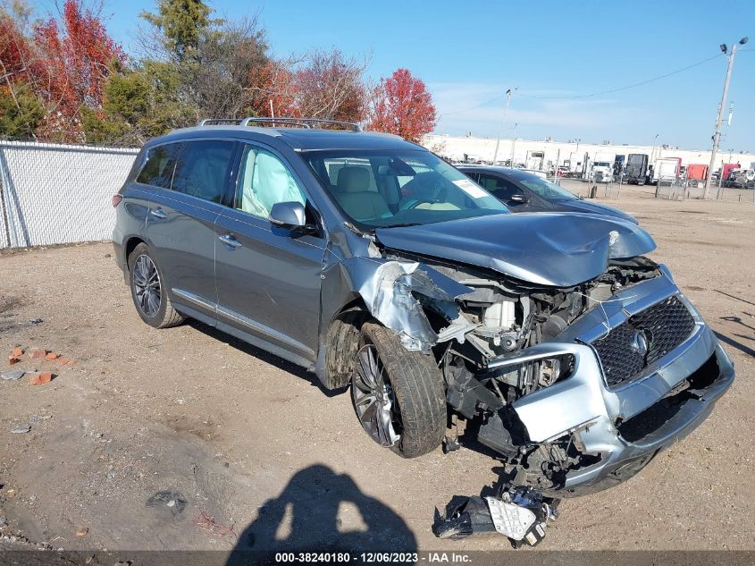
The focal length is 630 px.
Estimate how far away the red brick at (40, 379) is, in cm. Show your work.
Opposite edges: (30, 378), (55, 376)
Actual span ~ 20.1 cm
Apparent span = sqrt((55 - 30)**2 + (378 - 376)**2) = 25 px
Depth = focal length * actual span / apparent span = 630 * 20.1 / 25 = 506.5 cm
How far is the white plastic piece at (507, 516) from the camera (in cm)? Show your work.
Opposite edges: (484, 498), (536, 517)
Actual span ~ 27.4 cm
Apparent span = sqrt((536 - 484)**2 + (517 - 498)**2) = 55 px
Depth = focal length * actual span / apparent span = 630 * 27.4 / 55 = 313.9 cm
